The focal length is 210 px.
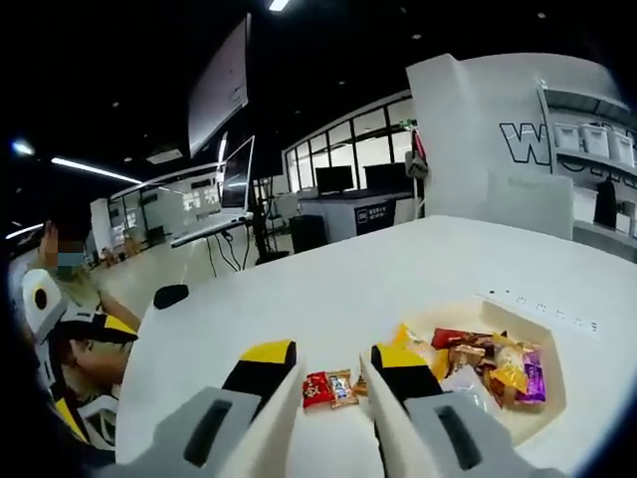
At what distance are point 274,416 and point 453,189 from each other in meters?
2.61

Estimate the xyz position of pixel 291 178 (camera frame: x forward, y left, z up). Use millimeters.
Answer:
(5278, 1048, 1883)

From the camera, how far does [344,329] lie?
0.27m

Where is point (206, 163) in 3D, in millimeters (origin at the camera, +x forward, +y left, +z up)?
(4703, 3423, 2373)

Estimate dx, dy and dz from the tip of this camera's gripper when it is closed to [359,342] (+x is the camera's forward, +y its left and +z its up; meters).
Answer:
(0.117, -0.025, -0.061)

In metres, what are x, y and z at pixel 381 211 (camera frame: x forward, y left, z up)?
(2.245, -0.563, 0.421)

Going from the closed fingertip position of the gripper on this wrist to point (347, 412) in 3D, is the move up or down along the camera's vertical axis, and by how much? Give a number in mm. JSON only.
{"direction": "down", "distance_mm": 94}

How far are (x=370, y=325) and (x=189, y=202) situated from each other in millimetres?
5833

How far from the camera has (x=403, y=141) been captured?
10.075 ft

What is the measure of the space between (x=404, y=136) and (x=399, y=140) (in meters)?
0.13

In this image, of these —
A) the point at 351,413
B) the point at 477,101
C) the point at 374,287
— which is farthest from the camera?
the point at 477,101

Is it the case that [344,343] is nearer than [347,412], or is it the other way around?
[347,412]

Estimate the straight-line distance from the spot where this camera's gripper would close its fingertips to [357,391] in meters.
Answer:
0.09

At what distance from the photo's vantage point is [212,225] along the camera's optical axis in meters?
0.54

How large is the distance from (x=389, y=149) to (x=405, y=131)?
1.561 feet

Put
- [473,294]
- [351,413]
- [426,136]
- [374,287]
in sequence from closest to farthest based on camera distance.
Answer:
[351,413] < [473,294] < [374,287] < [426,136]

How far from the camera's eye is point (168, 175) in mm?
4122

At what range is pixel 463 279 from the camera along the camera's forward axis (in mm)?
344

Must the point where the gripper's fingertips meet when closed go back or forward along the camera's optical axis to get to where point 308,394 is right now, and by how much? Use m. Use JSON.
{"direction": "forward", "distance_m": 0.035}

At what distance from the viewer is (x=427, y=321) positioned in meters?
0.22

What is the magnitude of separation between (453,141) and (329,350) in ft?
8.40

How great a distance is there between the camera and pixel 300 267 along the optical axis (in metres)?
0.51

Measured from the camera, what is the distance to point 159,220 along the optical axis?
4112mm

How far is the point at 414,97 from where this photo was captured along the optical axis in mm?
2017

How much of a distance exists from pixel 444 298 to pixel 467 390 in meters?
0.20

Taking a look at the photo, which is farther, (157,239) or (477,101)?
(157,239)

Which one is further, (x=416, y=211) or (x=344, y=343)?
(x=416, y=211)
